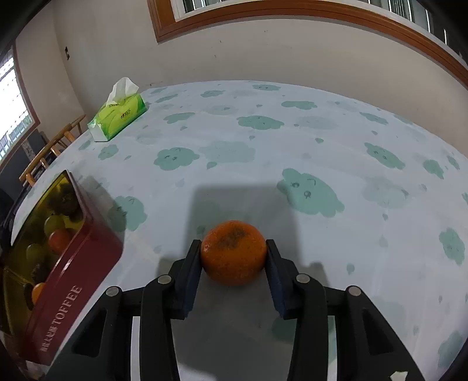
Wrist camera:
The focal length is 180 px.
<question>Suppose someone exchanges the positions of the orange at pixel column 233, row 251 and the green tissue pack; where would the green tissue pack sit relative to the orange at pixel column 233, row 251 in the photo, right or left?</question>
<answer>right</answer>
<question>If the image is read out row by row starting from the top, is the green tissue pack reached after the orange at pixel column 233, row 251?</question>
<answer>no</answer>
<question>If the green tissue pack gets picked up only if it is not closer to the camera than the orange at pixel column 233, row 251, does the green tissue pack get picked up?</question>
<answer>yes</answer>
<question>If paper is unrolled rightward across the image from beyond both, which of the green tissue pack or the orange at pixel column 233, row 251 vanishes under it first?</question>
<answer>the green tissue pack</answer>
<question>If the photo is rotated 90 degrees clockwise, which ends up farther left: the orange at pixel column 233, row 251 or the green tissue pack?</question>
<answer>the orange</answer>
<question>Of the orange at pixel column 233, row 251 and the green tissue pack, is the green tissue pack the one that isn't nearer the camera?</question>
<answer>yes</answer>
